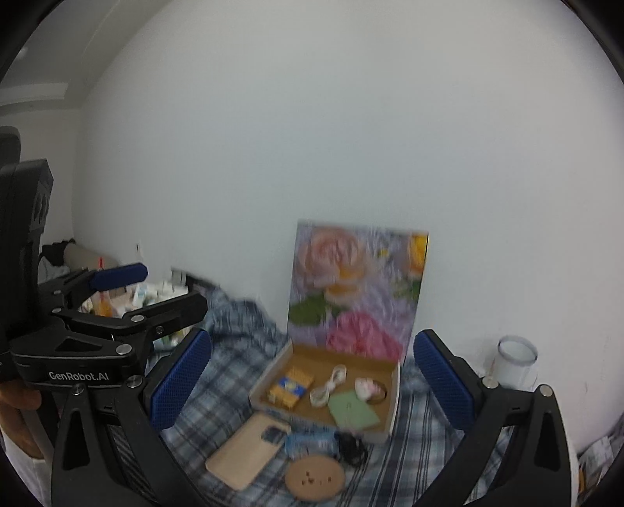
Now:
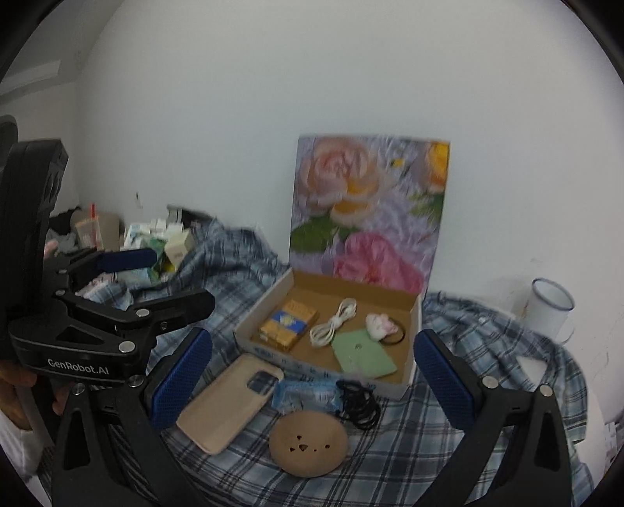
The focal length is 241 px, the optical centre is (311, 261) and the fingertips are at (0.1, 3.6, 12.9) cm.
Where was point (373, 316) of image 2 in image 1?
[360, 380]
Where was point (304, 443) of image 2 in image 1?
[312, 477]
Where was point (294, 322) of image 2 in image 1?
[296, 388]
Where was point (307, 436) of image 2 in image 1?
[314, 473]
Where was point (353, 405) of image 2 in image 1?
[346, 448]
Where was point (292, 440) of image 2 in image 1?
[302, 476]
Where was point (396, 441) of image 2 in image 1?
[381, 474]
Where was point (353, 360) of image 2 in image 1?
[345, 416]
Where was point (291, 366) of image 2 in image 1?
[296, 422]
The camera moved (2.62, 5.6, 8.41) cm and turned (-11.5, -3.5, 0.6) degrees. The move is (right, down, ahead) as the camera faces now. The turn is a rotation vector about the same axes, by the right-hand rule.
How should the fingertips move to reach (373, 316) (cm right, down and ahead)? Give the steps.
Same point in image 1: (360, 380)
Lens distortion: too large to triangulate
Depth by eye ~ 35.0 cm
Right of the camera ~ 9.5 cm
Down from the camera ~ 8.3 cm
From the fingertips = (right, down, depth) - fingertips = (9.5, 8.3, 35.0) - (0.1, 3.6, 12.9) = (9.4, 4.7, 22.1) cm
Is that point where the fingertips would close? no
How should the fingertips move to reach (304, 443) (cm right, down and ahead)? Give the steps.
Same point in image 1: (312, 477)
Lens distortion: too large to triangulate
Depth by eye ~ 19.2 cm
Right of the camera ~ -0.6 cm
Down from the camera ~ 18.5 cm
From the fingertips = (right, down, depth) - fingertips = (-0.6, 18.5, 19.2) - (0.1, 3.6, 12.9) = (-0.7, 14.9, 6.3) cm
Is that point where the fingertips would close? no
